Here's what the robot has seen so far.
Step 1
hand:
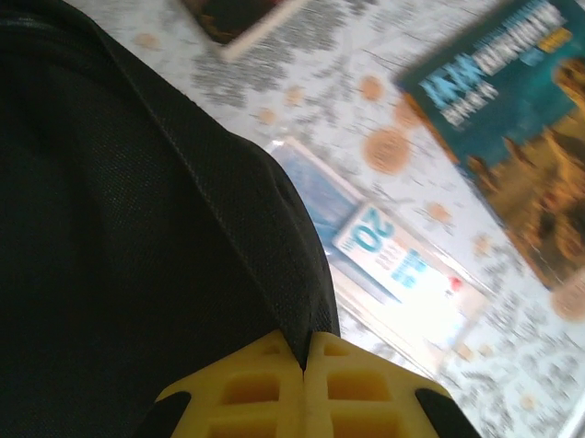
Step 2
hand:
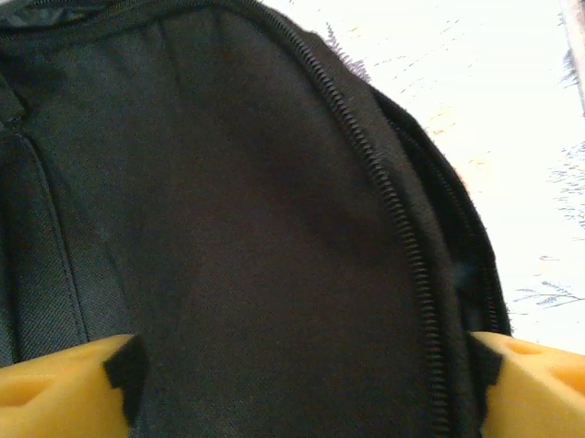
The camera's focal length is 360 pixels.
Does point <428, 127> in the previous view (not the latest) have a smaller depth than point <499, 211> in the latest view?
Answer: No.
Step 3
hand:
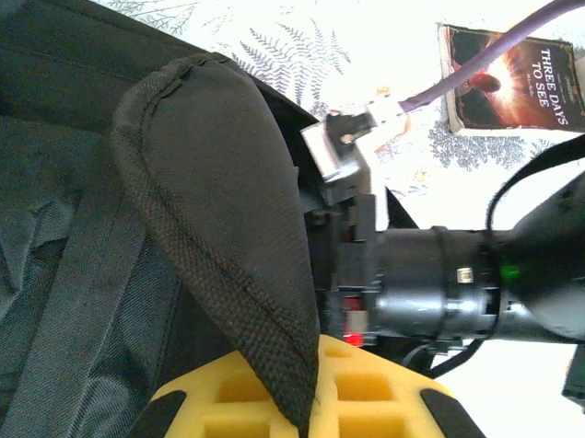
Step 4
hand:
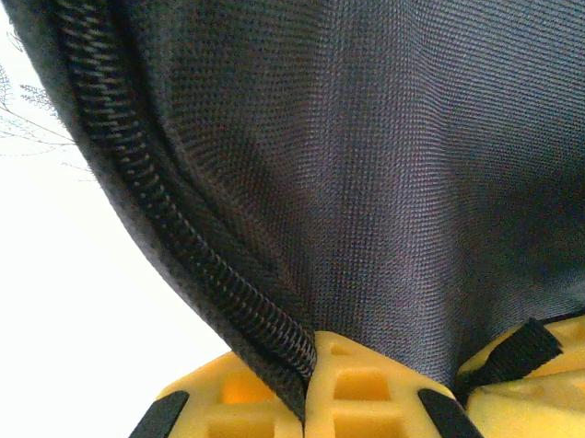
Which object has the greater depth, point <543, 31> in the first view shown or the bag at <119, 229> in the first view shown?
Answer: Point <543, 31> in the first view shown.
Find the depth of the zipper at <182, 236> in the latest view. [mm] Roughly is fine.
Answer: 57 millimetres.
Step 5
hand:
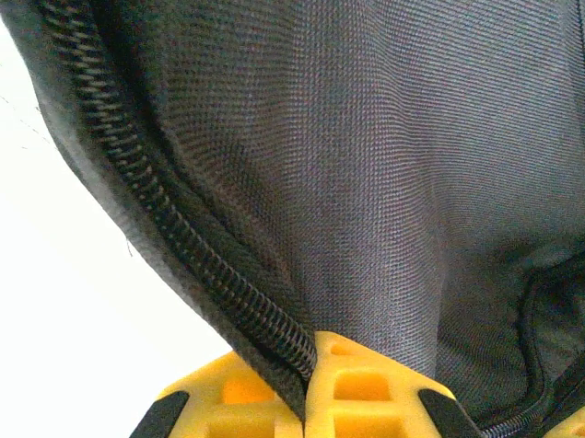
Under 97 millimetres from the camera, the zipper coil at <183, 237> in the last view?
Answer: Yes.
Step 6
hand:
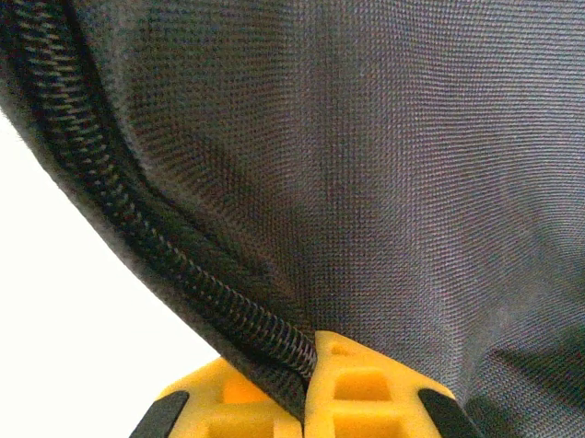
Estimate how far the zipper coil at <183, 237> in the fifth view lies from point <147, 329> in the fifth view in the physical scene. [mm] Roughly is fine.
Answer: 147 millimetres.
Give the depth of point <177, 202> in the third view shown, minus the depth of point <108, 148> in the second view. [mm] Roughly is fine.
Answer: -125 millimetres.
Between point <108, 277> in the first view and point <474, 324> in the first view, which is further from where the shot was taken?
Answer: Point <474, 324> in the first view.
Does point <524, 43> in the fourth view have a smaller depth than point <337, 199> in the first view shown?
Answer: Yes.
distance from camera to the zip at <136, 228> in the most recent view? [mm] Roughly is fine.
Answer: 59 millimetres.
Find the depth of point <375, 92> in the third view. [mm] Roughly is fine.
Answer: 414 millimetres.
